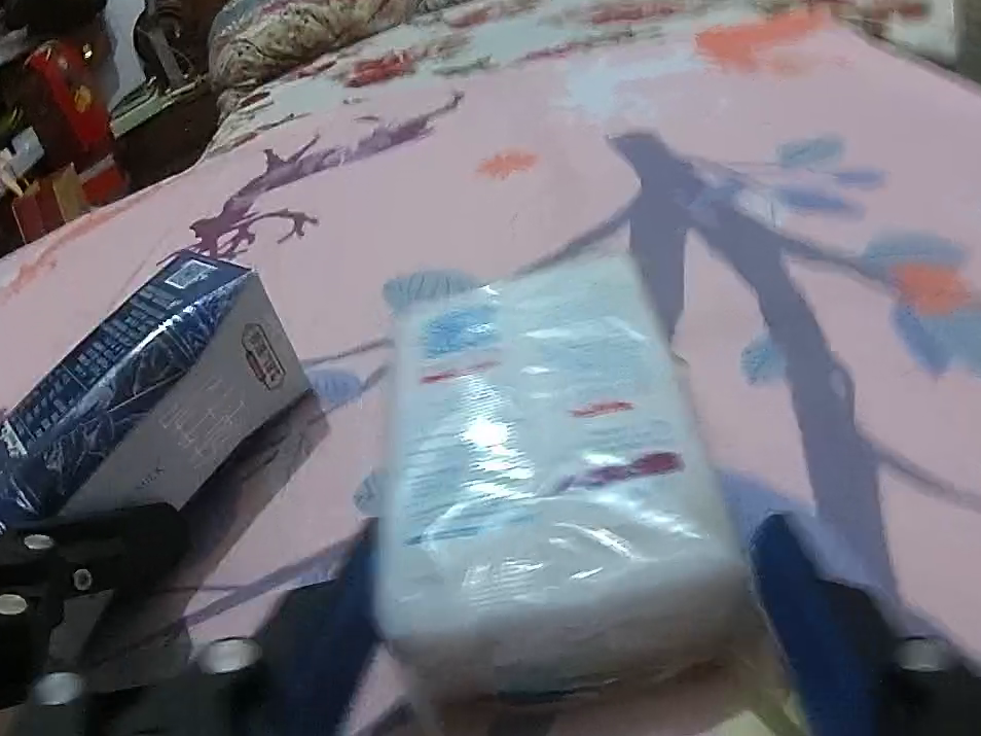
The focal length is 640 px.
Input: Let's figure out how wide the tissue pack is.
Output: Approximately 6 cm
Input: So how far away from us is the carton in this picture?
Output: Approximately 13 cm
Input: Camera distance of the tissue pack?
Output: Approximately 11 cm
